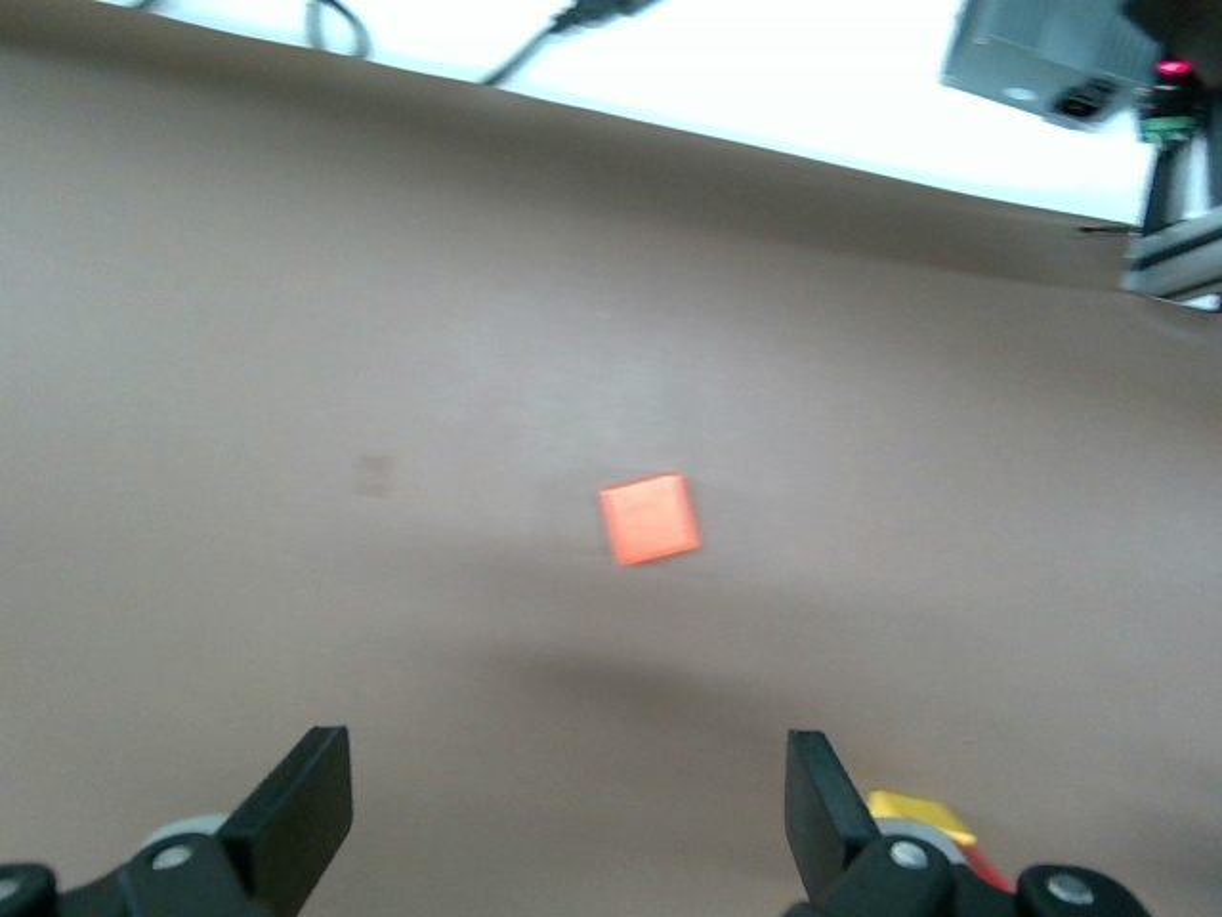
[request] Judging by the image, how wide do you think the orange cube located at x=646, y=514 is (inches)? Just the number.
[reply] 2.1
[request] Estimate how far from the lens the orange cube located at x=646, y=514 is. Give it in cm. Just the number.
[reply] 46.6
